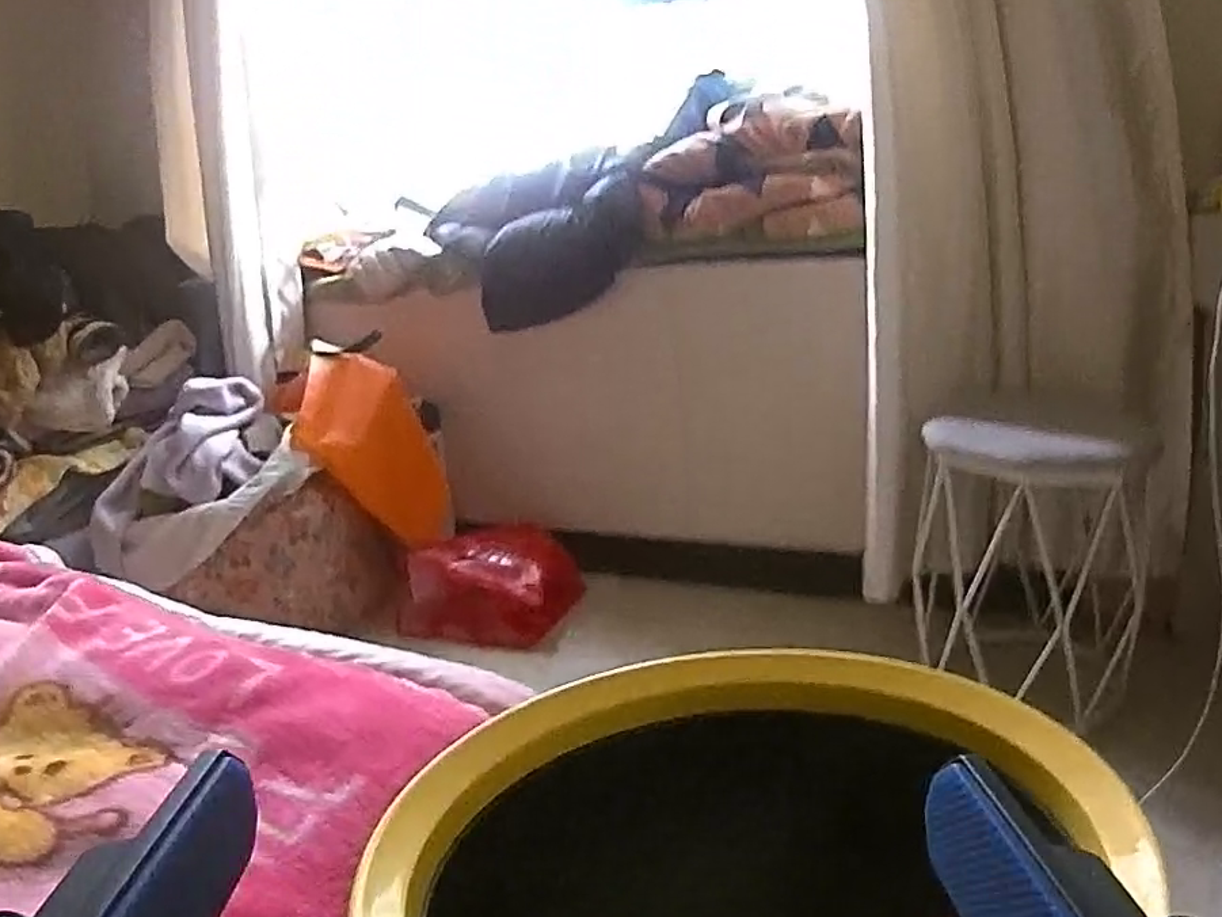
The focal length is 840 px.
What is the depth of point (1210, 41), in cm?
85.7
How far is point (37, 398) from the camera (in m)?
1.524
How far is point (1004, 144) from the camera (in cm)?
104.4
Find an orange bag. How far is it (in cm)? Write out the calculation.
Location: (369, 442)
Opposite edges: (307, 371), (455, 513)
Size in the image = √((455 - 307)² + (513 - 371)²) = 205 px
Physical size ≈ 42.3 cm
Distance from the camera = focal length × physical size / size in the image = 840 × 42.3 / 205 = 173.3 cm
